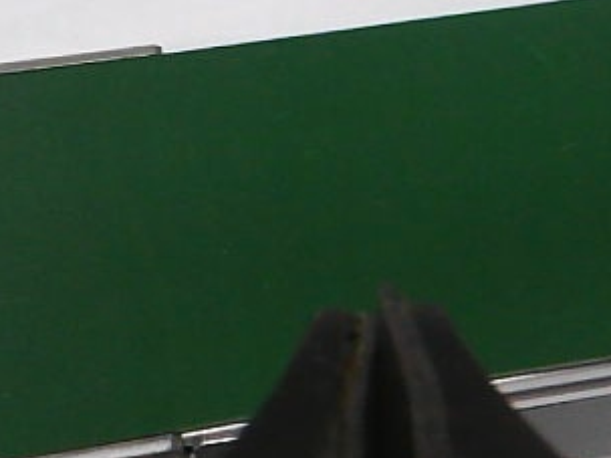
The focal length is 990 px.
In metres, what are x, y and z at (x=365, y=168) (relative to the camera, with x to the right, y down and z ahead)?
(0.020, -0.020, 0.331)

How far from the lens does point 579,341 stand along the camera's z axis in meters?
0.288

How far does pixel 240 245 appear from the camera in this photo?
317 millimetres

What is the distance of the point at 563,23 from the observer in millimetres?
363

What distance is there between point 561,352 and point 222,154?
13.0 centimetres

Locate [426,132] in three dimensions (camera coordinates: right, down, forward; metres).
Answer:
(0.042, -0.033, 0.338)

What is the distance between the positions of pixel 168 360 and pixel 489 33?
0.169 meters

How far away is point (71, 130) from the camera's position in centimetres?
35.0

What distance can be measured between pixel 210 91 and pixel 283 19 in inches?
5.00

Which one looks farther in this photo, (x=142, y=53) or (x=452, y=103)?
(x=142, y=53)

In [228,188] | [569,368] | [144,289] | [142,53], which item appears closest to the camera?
[569,368]

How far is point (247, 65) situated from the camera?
14.22 inches

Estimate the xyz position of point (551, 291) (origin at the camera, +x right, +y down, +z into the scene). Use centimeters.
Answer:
(7.5, 1.9, 29.8)

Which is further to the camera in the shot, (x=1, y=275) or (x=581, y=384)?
(x=1, y=275)

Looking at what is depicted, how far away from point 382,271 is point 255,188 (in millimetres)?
53

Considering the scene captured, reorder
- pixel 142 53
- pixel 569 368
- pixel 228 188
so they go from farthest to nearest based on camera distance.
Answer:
pixel 142 53 > pixel 228 188 > pixel 569 368

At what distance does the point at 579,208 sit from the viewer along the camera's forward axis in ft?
1.031

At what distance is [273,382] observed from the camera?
28.7 cm

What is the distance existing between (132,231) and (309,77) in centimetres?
8.6

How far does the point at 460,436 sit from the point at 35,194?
0.891 feet

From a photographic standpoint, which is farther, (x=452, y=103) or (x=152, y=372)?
(x=452, y=103)

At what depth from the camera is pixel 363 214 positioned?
32.0cm

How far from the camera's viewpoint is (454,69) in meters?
0.353
